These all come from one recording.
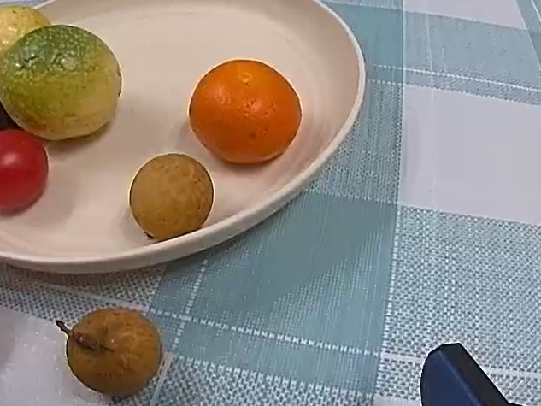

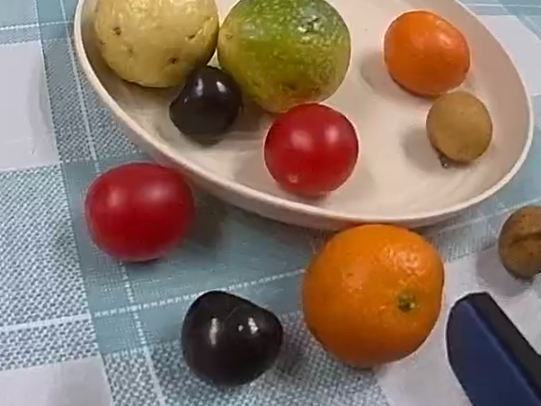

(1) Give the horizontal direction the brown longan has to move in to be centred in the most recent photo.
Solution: left
